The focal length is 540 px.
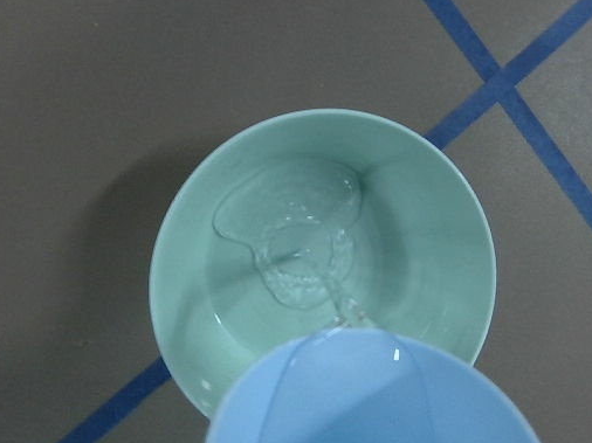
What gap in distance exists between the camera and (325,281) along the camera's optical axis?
22.0cm

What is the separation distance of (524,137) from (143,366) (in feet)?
0.618

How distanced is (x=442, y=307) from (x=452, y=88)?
0.094m

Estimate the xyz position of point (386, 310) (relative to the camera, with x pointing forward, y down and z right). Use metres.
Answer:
(0.223, 0.037, 0.038)

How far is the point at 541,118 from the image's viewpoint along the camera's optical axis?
0.236m

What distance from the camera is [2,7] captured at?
204 millimetres

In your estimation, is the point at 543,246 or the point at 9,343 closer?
the point at 9,343

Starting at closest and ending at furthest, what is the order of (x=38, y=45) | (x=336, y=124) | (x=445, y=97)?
(x=336, y=124), (x=38, y=45), (x=445, y=97)

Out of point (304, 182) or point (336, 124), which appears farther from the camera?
point (304, 182)

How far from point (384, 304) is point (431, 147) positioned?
7.4 centimetres

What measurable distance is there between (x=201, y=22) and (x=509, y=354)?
0.194 metres

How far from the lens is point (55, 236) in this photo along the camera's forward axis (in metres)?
0.210

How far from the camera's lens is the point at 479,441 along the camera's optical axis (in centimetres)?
15.6

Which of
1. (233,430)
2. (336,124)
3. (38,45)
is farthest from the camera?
(38,45)

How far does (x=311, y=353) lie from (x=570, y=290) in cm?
14.7

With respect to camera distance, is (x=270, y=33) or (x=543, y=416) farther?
(x=543, y=416)

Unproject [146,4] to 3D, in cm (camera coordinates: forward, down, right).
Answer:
(21.1, -8.5, -5.8)

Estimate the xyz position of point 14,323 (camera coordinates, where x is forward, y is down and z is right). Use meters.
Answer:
(0.210, 0.039, -0.109)

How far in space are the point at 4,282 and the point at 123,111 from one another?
0.080 m

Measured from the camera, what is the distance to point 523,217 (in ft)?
0.780

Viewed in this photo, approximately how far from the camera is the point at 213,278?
0.212 meters

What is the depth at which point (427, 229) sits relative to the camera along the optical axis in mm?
209

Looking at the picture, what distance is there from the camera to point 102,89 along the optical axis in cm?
21.0
